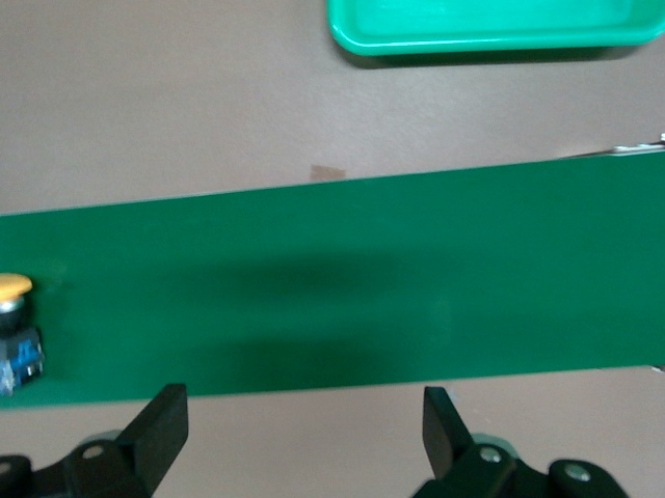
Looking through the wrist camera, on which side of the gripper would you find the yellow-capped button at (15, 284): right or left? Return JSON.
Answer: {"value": "left"}
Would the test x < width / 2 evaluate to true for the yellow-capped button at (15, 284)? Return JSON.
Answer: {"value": "yes"}
